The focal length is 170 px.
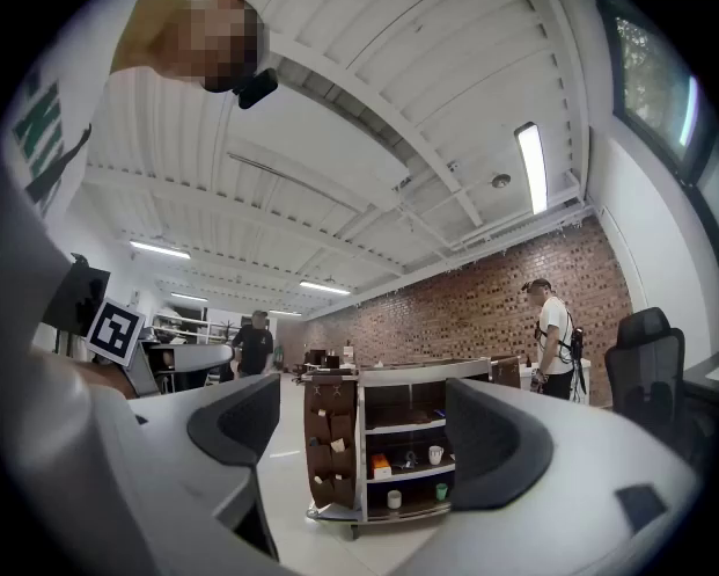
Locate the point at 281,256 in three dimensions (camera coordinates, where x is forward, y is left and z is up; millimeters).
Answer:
(3299, 1549, 628)

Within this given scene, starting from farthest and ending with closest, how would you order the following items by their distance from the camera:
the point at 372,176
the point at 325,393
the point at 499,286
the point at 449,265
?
the point at 449,265 > the point at 499,286 > the point at 372,176 > the point at 325,393

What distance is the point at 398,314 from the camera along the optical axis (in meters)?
3.689

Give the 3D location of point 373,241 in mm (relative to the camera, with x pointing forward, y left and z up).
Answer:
(2943, -239, 797)

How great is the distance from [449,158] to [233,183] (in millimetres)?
2439

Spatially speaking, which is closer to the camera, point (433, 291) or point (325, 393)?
point (325, 393)

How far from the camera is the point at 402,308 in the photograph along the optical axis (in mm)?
3660

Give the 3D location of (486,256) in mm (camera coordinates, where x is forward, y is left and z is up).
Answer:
(2444, -2057, 511)

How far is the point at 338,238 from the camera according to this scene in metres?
2.821

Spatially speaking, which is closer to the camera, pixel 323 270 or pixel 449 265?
pixel 449 265

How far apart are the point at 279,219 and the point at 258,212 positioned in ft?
0.982

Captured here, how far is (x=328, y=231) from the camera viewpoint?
2.656 m

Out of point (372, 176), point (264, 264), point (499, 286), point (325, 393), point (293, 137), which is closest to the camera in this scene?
point (325, 393)

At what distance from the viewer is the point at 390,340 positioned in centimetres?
371.9

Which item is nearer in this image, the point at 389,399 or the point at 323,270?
the point at 389,399

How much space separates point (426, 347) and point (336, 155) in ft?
10.282

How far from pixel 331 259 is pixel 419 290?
6.149 ft

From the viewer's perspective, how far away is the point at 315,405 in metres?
0.805

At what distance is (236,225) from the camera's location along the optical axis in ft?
7.614

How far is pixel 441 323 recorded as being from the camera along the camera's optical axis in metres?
2.876

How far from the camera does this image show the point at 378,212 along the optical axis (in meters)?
2.258

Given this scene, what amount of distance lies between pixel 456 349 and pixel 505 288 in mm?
1218

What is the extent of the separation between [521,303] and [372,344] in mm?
3191
